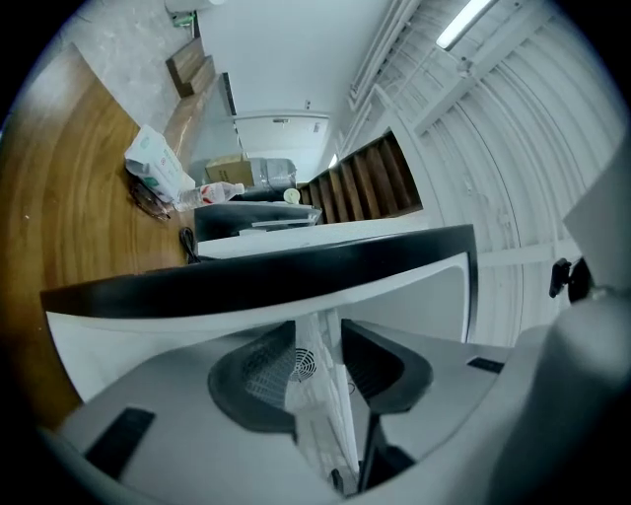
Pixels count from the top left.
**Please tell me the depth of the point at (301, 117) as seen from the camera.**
Its depth is about 100.7 in.

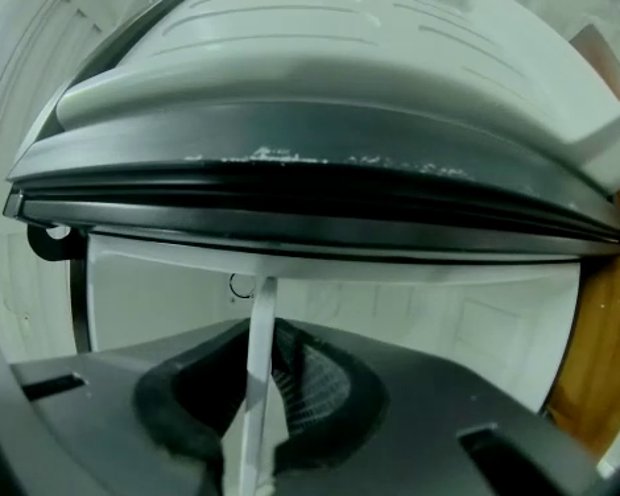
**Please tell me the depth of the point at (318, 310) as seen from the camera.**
Its depth is about 12.6 in.

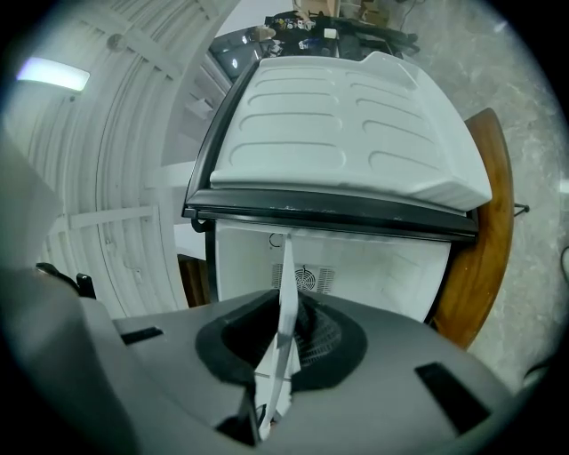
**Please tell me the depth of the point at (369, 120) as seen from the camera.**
Its depth is about 5.8 in.

